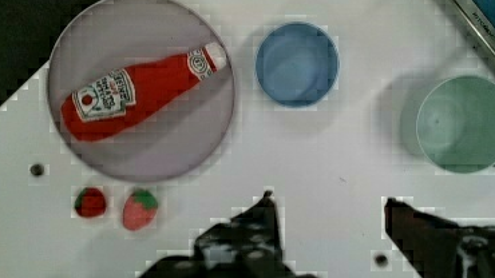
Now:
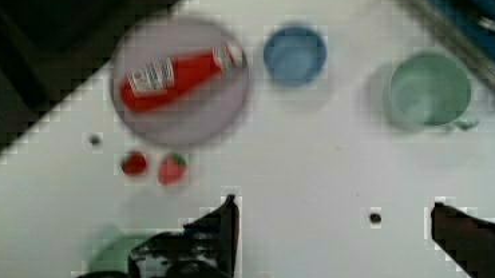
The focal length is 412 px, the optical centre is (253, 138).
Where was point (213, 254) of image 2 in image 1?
on the gripper
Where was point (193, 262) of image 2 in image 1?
on the gripper
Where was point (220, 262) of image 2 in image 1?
on the gripper
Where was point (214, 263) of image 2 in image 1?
on the gripper
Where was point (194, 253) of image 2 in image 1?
on the gripper
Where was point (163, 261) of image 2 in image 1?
on the gripper
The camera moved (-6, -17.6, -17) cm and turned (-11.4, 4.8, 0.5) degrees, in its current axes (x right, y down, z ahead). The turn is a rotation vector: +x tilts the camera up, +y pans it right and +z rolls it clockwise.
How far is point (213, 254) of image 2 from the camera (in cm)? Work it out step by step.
In image 1: it moves with the camera, so can't triangulate
Depth by eye ≈ 11.1 cm
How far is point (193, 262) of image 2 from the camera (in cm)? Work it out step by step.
In image 1: it moves with the camera, so can't triangulate
Depth by eye ≈ 10.2 cm
